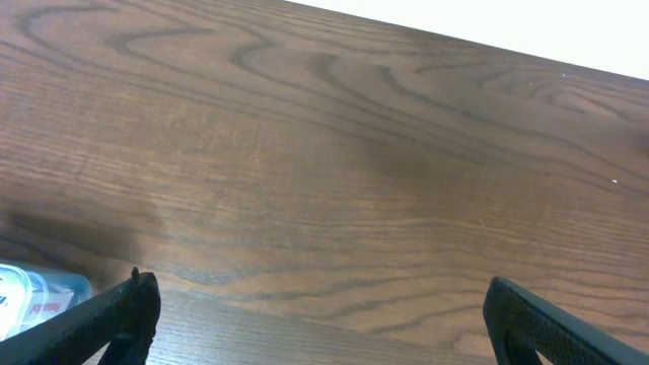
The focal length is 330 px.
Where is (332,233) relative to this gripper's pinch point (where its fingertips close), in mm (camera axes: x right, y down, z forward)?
(11, 18, 236)

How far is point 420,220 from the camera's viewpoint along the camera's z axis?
34.2cm

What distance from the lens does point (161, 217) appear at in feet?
1.053

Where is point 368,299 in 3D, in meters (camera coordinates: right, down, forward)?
(0.045, 0.114, 0.317)

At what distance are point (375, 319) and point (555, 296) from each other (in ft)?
0.618

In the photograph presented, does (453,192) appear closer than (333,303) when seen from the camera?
No

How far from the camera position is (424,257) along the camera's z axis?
0.332 meters

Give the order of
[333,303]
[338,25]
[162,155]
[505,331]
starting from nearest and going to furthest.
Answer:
[505,331] → [333,303] → [162,155] → [338,25]

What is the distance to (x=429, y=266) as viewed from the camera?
0.330 m

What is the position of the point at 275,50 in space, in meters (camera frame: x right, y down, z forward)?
(-0.054, -0.153, 0.382)

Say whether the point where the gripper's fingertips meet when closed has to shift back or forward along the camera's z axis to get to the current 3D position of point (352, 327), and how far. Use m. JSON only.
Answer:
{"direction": "forward", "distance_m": 0.213}

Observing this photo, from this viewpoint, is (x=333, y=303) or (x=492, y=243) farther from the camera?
(x=492, y=243)

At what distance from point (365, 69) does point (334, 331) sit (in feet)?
0.936

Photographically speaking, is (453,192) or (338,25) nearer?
(453,192)

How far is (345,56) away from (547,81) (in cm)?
25.3

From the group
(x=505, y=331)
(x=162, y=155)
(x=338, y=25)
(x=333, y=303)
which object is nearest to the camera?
(x=505, y=331)

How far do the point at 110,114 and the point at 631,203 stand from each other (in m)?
0.581

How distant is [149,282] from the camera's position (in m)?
0.091

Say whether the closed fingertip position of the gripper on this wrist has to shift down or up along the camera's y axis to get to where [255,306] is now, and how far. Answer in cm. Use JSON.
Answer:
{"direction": "down", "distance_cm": 8.2}

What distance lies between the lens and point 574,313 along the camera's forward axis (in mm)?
329

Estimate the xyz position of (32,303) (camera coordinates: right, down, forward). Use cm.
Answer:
(-19.5, 8.3, 22.0)

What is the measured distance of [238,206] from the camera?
0.330 metres

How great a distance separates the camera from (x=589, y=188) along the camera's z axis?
369 millimetres

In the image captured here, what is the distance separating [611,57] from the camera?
39.6 centimetres

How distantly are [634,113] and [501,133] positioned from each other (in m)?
0.181

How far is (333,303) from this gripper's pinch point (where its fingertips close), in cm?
23.3

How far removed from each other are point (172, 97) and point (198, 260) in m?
0.177
